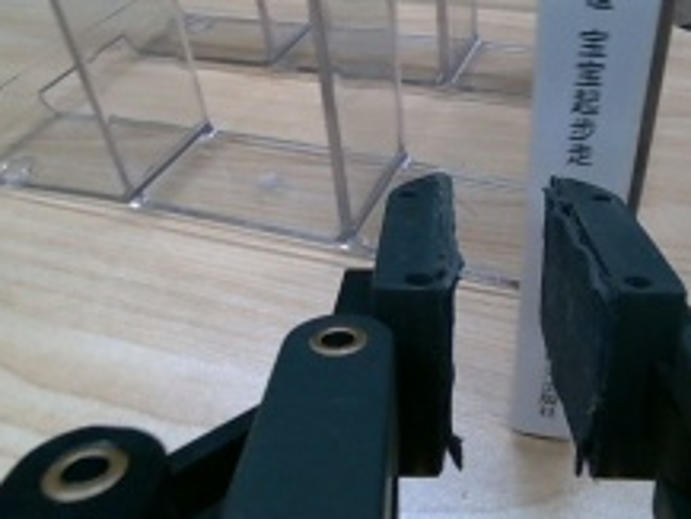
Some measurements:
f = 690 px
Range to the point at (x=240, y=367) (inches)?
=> Maybe 7.6 in.
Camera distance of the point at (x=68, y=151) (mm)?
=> About 279 mm.
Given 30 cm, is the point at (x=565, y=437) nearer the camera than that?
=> yep
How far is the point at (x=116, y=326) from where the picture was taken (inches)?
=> About 8.3 in.
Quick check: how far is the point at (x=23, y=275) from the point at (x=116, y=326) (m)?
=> Best guess: 0.044 m.
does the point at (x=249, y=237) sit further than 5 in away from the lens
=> yep
